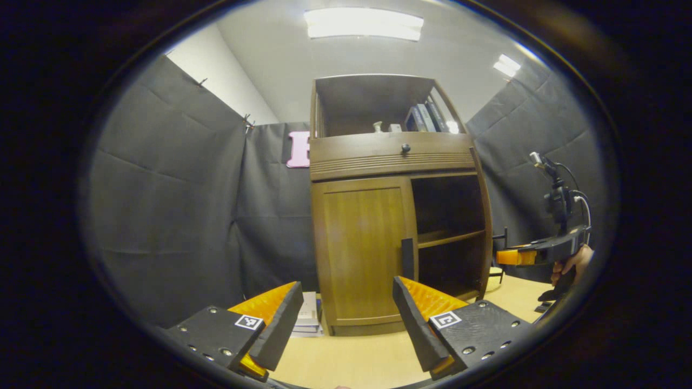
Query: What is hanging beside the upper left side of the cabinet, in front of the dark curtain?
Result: A pink object is next to the upper left side of the cabinet.
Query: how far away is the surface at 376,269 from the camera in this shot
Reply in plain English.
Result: 41.7 centimetres.
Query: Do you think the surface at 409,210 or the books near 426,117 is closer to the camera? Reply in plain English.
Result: The surface at 409,210, it seems.
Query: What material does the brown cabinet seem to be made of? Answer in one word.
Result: Wood
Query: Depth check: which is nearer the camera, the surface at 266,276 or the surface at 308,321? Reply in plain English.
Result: Going with the surface at 308,321.
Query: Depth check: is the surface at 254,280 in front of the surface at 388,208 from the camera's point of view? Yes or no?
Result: no
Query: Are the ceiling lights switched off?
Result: No, they are lit.
